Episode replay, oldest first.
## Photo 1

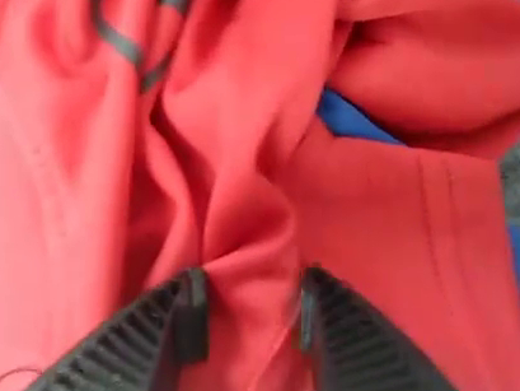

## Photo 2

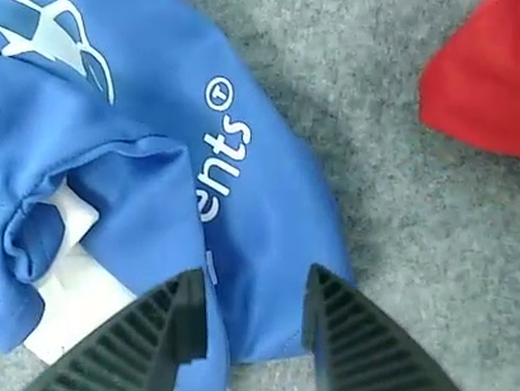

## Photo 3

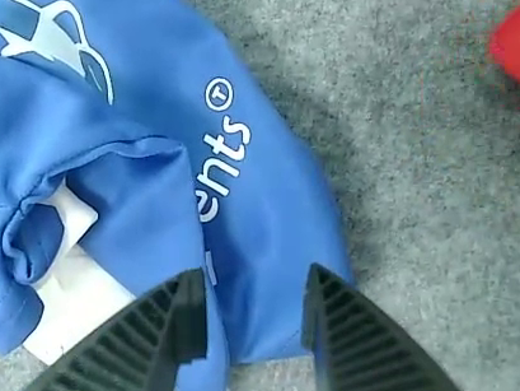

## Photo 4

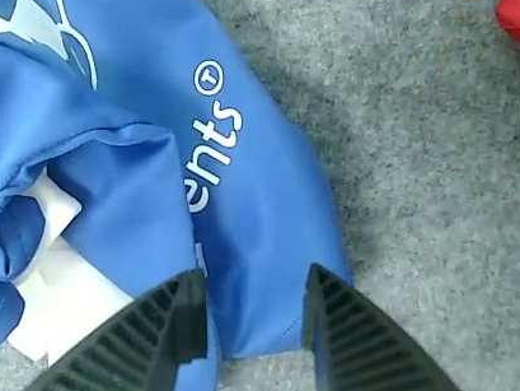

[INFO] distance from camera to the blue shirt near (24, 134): 6.8 in
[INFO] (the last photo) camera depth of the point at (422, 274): 9.5 in
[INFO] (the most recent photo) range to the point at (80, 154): 7.5 in
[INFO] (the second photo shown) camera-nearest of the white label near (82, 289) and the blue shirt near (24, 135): the blue shirt
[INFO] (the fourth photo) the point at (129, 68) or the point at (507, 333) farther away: the point at (507, 333)
